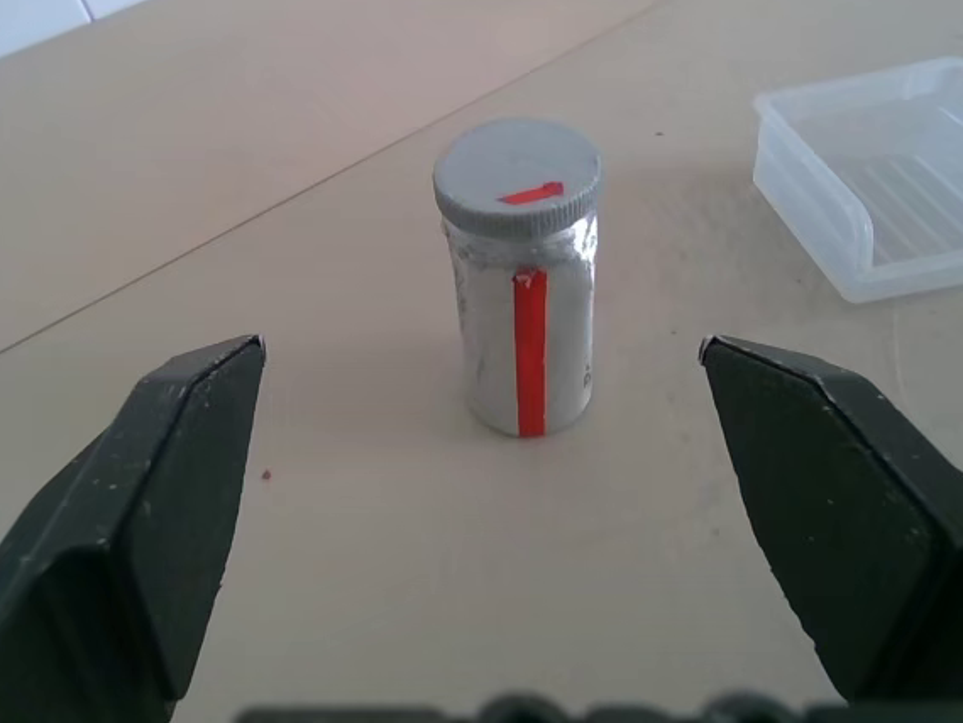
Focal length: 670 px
<question>Determine the physical width of the lid near 517,180. No need to be exact.</question>
<answer>approx. 0.04 m</answer>
<question>please estimate depth for the lid near 517,180
No need to be exact.</question>
<answer>approx. 0.18 m</answer>
